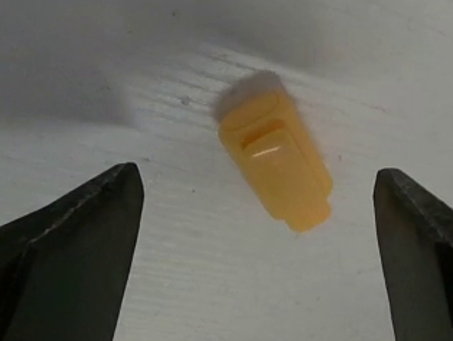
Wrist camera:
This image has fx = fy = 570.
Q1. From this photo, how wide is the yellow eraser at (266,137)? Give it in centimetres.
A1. 2.4 cm

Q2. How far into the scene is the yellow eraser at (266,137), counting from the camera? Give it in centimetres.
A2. 16.4 cm

